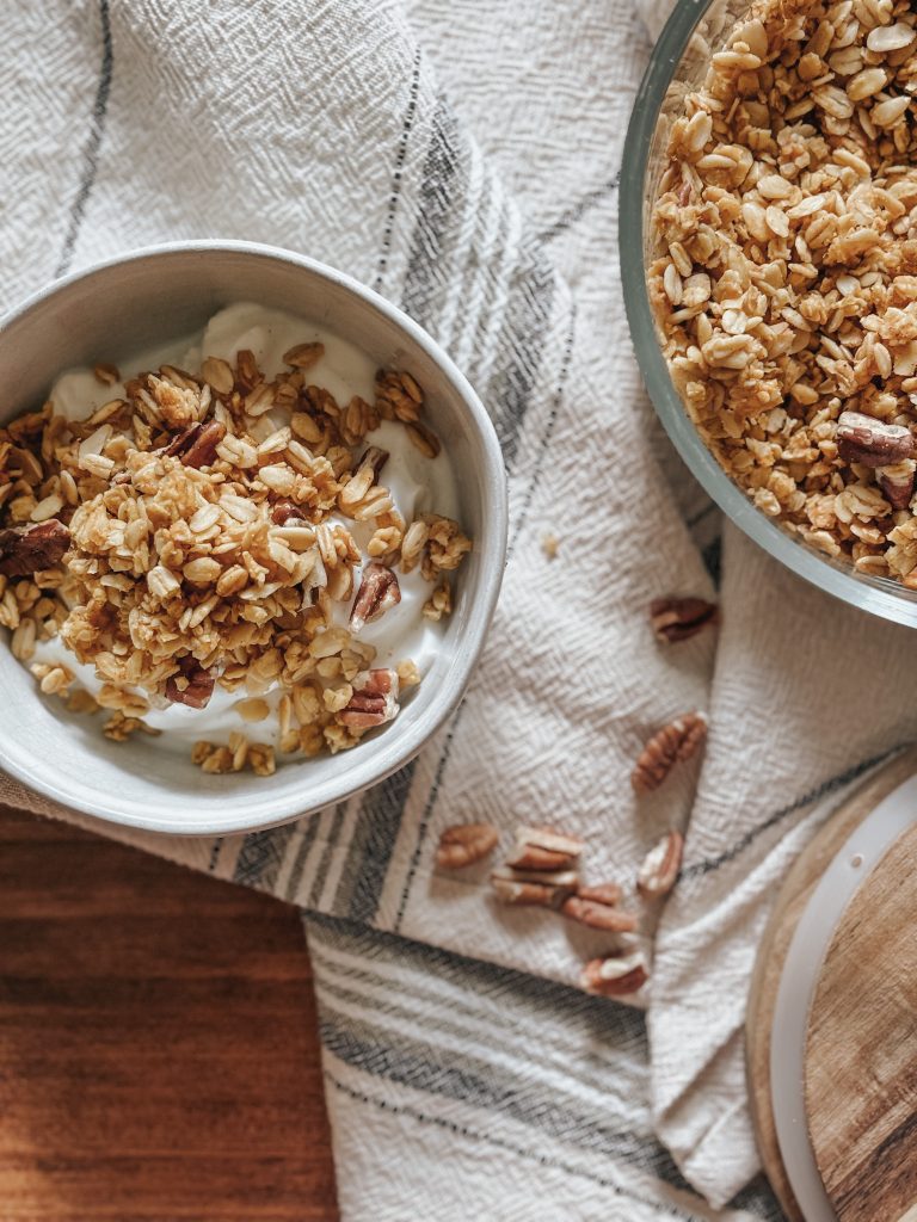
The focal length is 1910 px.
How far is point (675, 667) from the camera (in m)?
0.51
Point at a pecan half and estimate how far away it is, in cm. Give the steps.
Pixel: (533, 886)
Opposite edges: (491, 883), (574, 888)
Size in the image = √((574 − 491)² + (888 − 883)²) = 83 px
Physical size ≈ 2.2 cm
Depth = focal length × physical size / size in the image = 1910 × 2.2 / 83 = 50.6 cm
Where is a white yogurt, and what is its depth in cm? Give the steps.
Pixel: (397, 474)
Opposite edges: (260, 306), (275, 742)
Size in the image = √((275 − 260)² + (742 − 306)²) = 436 px
Physical size ≈ 10.3 cm
Depth = focal length × physical size / size in the image = 1910 × 10.3 / 436 = 45.1 cm
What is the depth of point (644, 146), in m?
0.46
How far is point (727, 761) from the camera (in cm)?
49.8
